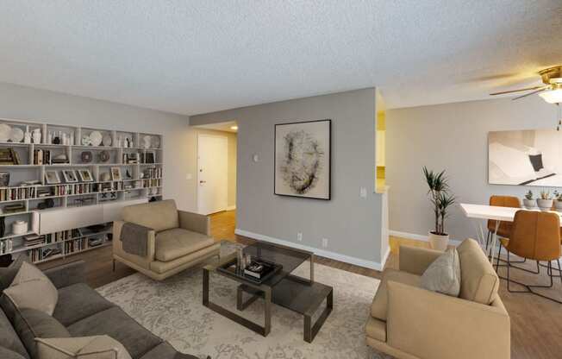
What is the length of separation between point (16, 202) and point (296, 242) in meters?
4.18

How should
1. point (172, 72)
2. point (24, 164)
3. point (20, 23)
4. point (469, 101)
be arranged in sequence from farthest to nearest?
point (469, 101) > point (24, 164) > point (172, 72) > point (20, 23)

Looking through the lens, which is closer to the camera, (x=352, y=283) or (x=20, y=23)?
(x=20, y=23)

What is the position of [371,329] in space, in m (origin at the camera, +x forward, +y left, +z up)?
(1.61, -0.63, -1.03)

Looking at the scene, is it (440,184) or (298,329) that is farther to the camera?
(440,184)

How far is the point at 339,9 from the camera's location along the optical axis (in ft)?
5.32

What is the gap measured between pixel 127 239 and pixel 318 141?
9.43ft

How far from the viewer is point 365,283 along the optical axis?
2879mm

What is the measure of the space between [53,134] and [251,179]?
123 inches

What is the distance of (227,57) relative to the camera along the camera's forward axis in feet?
7.79

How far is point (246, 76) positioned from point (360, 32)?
146 centimetres

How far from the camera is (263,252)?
272cm

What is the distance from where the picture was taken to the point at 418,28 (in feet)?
6.03

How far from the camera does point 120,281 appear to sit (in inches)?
111

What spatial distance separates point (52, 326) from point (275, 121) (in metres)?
3.61

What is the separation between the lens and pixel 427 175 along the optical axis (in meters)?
4.07

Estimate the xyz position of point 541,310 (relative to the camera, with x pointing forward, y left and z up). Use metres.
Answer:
(2.38, -2.65, -1.33)

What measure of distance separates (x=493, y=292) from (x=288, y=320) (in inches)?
61.9

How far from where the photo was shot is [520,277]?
3041 mm

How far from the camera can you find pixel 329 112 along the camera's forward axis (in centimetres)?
358

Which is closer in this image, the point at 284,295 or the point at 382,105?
the point at 284,295

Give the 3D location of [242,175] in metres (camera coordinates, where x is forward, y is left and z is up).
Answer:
(4.61, 0.76, 0.08)

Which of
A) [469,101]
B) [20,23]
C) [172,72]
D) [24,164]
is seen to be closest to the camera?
[20,23]
